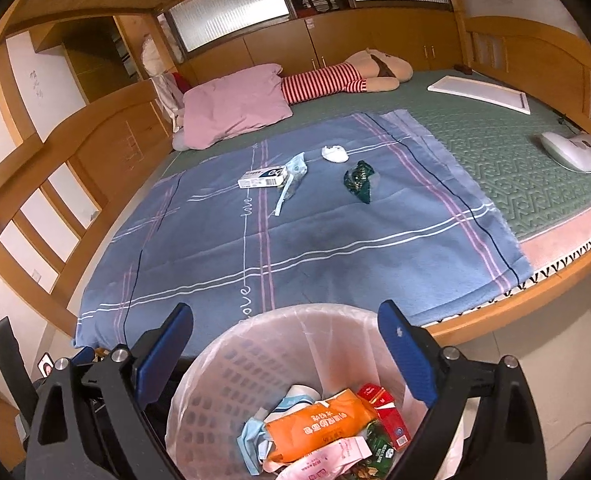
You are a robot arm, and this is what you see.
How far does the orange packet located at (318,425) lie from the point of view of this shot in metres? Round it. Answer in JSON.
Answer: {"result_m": 0.23}
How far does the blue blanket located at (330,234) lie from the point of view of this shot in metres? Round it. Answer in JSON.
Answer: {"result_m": 0.40}
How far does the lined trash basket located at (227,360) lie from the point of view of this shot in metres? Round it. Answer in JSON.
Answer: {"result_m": 0.24}
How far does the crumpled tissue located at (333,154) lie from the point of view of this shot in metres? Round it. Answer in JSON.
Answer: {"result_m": 0.53}
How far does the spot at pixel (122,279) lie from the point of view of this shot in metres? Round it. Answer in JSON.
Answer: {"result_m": 0.48}
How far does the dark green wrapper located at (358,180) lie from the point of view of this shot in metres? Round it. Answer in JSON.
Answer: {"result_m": 0.42}
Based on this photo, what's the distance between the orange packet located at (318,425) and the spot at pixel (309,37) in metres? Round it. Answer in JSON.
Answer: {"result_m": 1.66}
